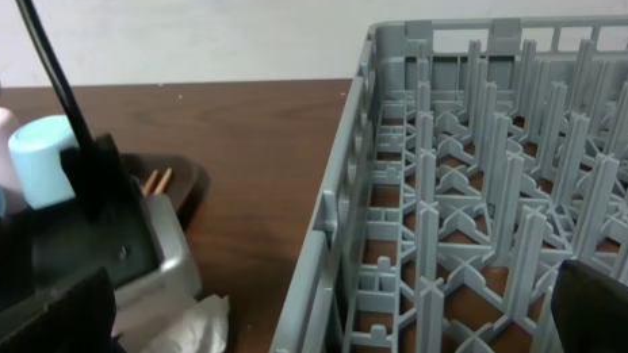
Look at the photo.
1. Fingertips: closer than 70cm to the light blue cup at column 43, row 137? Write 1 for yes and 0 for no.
1
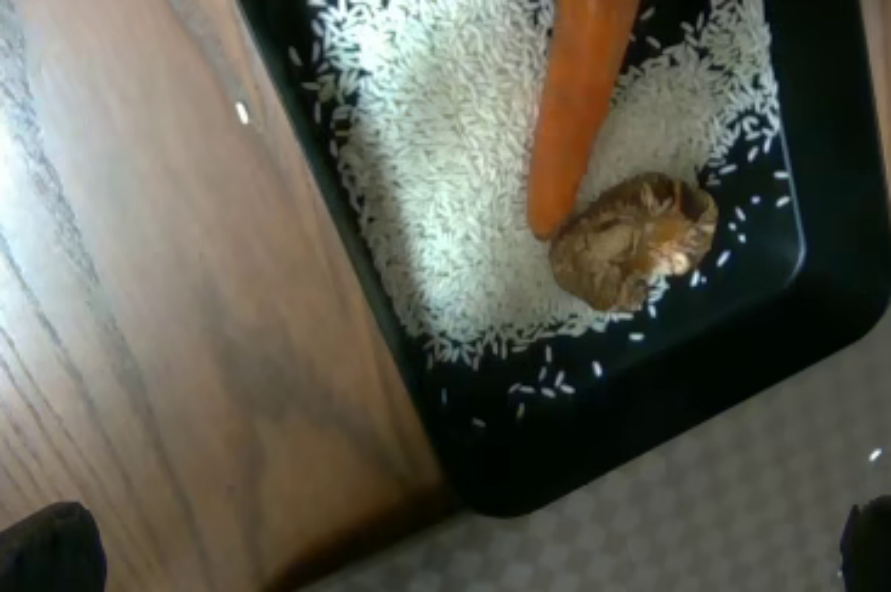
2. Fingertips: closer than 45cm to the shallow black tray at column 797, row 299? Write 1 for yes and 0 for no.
1
